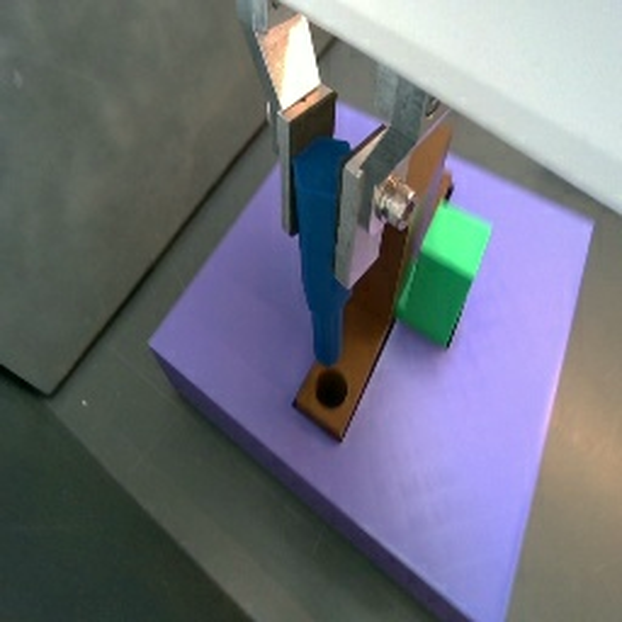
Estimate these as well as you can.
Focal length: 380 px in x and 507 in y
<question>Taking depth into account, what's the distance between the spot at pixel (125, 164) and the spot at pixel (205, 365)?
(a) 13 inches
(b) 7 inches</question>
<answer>(b)</answer>
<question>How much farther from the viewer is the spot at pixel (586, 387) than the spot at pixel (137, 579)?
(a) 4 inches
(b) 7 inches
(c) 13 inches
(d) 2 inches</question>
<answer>(a)</answer>
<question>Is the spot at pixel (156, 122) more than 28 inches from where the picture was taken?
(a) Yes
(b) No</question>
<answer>(b)</answer>
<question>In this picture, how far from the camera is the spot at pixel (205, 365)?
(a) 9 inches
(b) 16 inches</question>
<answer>(a)</answer>
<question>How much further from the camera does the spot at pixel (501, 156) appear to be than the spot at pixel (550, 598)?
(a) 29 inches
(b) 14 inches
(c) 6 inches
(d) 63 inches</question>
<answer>(c)</answer>
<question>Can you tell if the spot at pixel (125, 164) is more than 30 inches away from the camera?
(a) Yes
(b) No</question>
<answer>(b)</answer>
